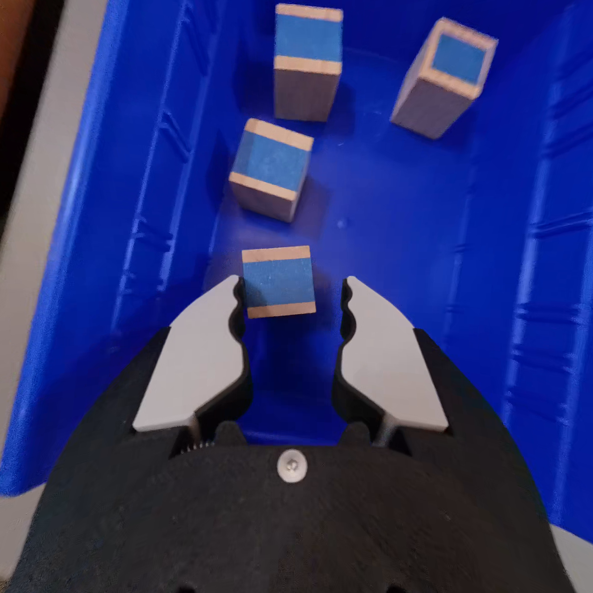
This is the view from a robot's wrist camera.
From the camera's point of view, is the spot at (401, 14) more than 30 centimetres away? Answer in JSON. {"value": false}
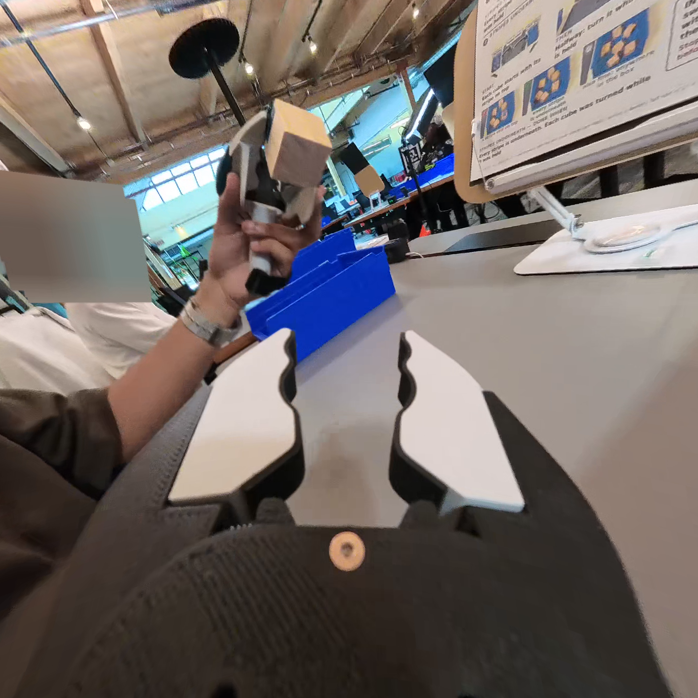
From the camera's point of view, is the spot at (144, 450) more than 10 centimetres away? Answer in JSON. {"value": false}
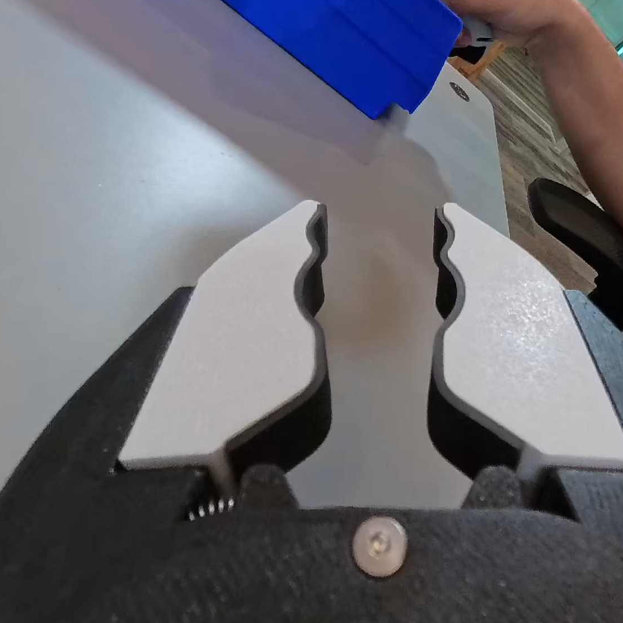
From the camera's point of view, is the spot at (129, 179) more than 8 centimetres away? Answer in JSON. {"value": true}
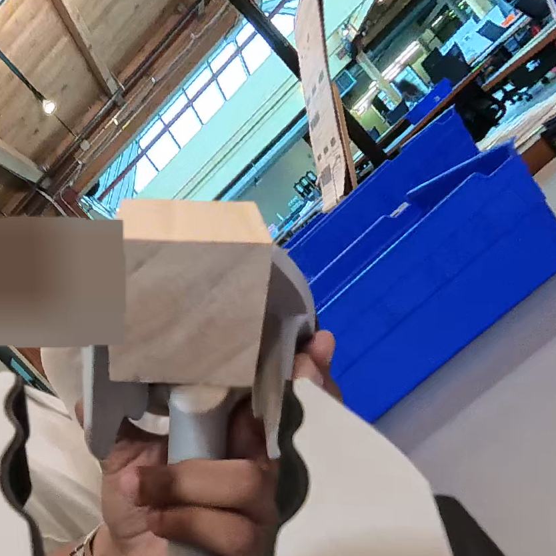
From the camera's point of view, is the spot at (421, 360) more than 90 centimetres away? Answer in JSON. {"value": false}
